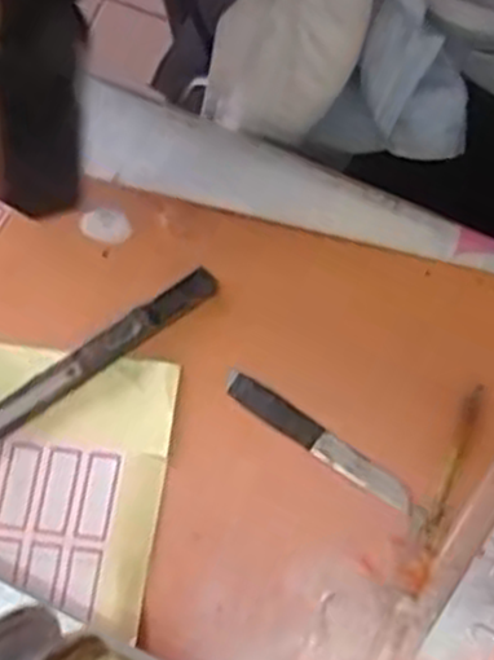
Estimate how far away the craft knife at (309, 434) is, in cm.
35.1
